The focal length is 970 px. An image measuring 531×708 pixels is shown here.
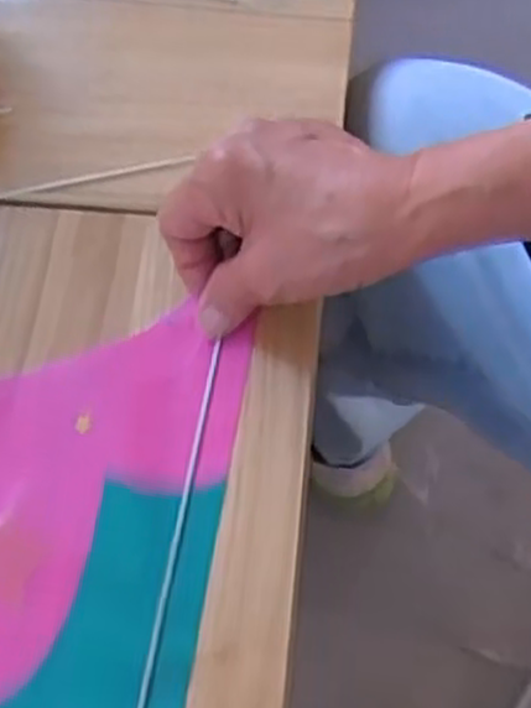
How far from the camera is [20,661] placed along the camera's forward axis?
39.8 cm

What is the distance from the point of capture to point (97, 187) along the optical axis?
0.462m

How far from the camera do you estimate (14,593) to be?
0.405 metres

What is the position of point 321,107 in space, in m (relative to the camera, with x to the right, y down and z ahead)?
(0.028, -0.122, 0.472)

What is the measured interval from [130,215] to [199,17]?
0.118m

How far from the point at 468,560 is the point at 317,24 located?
562mm

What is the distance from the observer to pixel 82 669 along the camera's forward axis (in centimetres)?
40.1

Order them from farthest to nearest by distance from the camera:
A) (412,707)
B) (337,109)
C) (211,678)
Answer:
(412,707)
(337,109)
(211,678)

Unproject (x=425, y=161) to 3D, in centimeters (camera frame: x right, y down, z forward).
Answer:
(6.0, -7.2, 36.0)

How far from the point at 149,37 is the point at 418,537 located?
56.6 centimetres

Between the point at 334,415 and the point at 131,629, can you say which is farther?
the point at 334,415

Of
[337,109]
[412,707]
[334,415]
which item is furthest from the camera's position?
[412,707]

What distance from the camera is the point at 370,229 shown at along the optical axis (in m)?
0.356

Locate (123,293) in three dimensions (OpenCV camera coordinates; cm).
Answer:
(-6.8, -2.9, 46.4)

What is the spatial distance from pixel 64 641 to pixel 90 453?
0.074 meters

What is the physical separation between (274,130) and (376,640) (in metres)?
0.626

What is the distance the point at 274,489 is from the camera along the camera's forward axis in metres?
0.420

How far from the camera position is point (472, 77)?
0.484 meters

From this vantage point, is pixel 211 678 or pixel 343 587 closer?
pixel 211 678

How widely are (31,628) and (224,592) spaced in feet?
0.255

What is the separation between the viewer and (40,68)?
48.5 cm

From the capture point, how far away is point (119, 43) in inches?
19.17

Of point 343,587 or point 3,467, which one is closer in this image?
point 3,467
